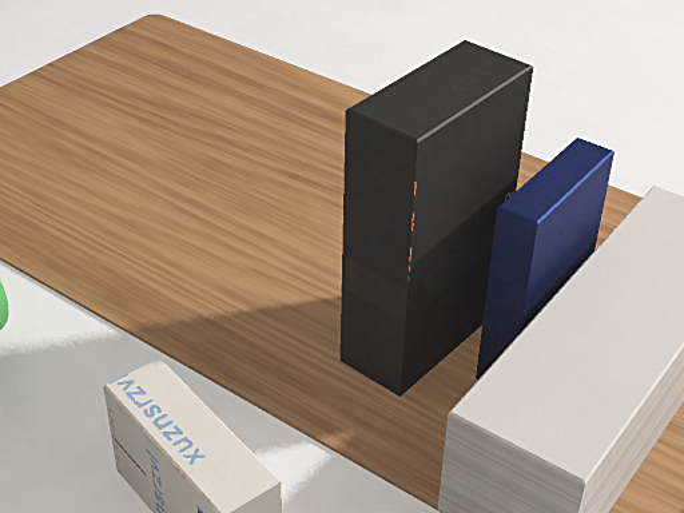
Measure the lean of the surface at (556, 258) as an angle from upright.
about 0 degrees
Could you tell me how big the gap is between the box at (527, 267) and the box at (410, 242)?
about 15 mm
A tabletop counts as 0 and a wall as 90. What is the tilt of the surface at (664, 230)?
about 0 degrees
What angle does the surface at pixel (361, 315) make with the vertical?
about 0 degrees
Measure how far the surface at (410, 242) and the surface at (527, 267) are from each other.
about 47 mm
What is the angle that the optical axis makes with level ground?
about 38 degrees
